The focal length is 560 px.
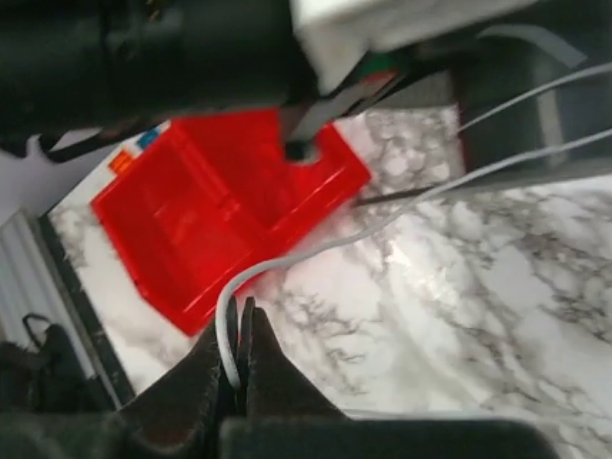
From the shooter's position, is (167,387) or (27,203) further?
(27,203)

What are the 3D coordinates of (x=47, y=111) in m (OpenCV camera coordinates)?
(-0.078, -0.036, 0.164)

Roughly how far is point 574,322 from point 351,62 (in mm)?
399

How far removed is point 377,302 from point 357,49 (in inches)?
16.30

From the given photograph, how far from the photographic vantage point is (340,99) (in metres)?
0.166

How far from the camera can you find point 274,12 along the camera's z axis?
16.4 cm

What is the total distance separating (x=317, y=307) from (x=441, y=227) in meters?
0.138

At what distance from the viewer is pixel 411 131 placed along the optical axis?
1.863 ft

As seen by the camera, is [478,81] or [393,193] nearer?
[478,81]

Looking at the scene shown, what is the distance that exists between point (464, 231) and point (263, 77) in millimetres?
377

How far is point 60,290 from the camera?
0.677 metres

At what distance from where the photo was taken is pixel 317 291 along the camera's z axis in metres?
0.547

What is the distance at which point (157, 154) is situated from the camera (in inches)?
23.13

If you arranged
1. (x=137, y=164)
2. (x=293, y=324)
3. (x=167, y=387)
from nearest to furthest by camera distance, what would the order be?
1. (x=167, y=387)
2. (x=293, y=324)
3. (x=137, y=164)

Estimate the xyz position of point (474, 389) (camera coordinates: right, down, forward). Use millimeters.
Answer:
(138, 132, 467)

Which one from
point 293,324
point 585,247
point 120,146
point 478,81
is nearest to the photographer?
point 478,81

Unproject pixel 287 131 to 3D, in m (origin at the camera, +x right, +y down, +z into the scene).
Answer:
(-0.007, -0.037, 0.211)

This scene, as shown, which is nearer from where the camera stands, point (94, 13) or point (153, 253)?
point (94, 13)

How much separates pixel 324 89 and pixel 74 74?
7.2 cm

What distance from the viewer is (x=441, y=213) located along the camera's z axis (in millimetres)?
528

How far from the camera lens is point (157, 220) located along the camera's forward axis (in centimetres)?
64.5

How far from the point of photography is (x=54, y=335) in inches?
25.29

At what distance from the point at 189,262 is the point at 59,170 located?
0.887 feet
